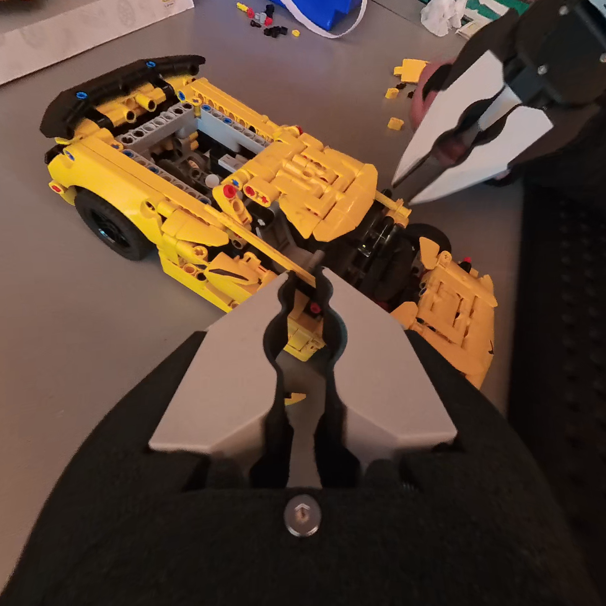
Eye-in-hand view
* **sensor-to-spot at pixel (536, 93) distance:** 19.8 cm
* **deeper of the spot at pixel (292, 29) and the spot at pixel (302, 480):** the spot at pixel (292, 29)
* **the spot at pixel (333, 180) vs the spot at pixel (419, 265) farther:** the spot at pixel (419, 265)
* **sensor-to-spot at pixel (156, 303) distance:** 18.2 cm
